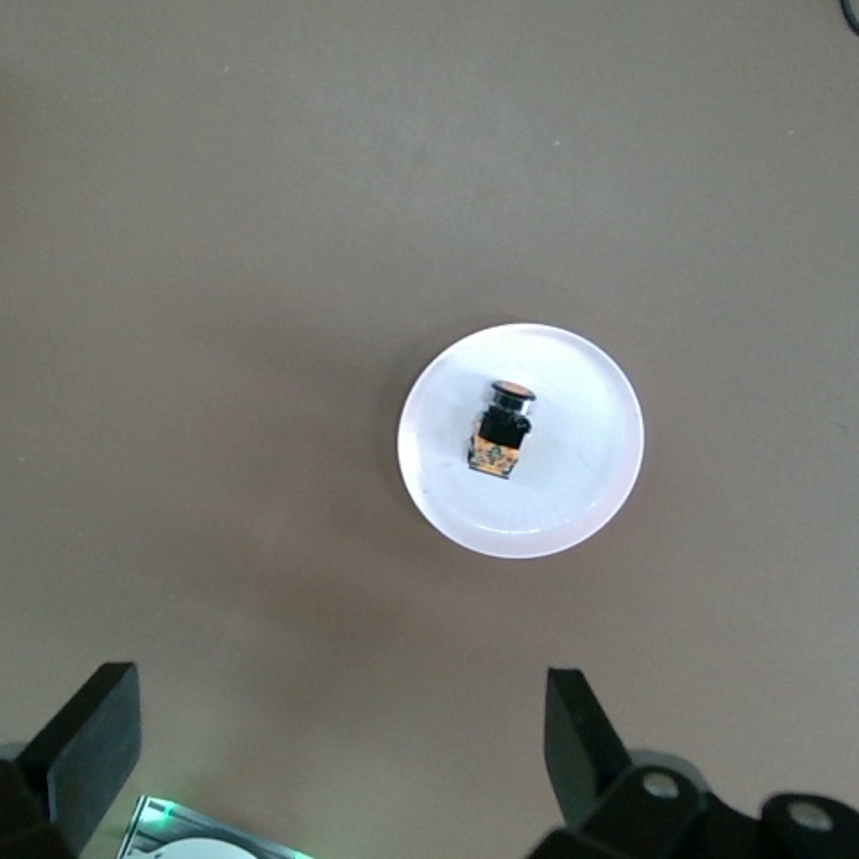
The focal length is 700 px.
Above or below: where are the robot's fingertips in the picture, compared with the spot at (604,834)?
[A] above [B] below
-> A
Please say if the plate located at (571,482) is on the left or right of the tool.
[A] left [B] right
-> B
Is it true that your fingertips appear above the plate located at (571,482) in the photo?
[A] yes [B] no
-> B
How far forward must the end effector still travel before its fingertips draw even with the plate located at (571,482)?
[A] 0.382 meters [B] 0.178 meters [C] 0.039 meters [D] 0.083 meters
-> A
